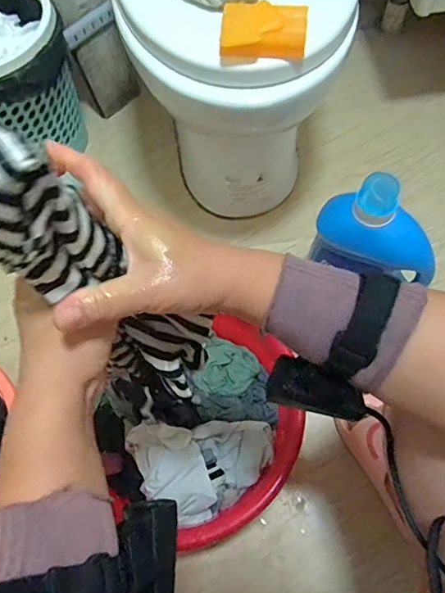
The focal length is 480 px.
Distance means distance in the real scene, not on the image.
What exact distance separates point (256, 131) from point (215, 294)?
1.602 feet

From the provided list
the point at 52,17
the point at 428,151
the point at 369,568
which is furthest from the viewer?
the point at 428,151

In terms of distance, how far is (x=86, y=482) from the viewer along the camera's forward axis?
0.940 ft

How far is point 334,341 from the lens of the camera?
301mm

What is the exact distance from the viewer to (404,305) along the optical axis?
0.967 ft

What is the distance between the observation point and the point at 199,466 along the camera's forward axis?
26.00 inches

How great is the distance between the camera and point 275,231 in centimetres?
100.5

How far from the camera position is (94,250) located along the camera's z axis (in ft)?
0.948

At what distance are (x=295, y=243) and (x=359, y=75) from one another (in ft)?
1.465

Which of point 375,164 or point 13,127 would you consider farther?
point 375,164

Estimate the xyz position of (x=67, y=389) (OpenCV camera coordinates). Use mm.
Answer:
(-95, 57, 298)

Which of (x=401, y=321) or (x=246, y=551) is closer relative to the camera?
(x=401, y=321)

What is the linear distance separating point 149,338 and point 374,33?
116.8cm

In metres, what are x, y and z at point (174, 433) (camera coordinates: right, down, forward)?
(-0.066, 0.193, 0.678)

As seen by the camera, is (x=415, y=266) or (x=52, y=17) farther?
(x=52, y=17)

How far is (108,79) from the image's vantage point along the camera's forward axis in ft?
3.383

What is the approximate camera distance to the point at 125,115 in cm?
108.5

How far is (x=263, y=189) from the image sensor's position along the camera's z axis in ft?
3.044

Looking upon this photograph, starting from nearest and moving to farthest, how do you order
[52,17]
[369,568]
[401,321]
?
[401,321] < [369,568] < [52,17]

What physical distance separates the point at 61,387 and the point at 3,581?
103 millimetres

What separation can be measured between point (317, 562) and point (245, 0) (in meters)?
0.777

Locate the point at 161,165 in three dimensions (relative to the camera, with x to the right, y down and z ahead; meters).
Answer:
(-0.132, -0.285, 1.038)

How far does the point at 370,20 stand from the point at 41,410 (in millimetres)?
1243
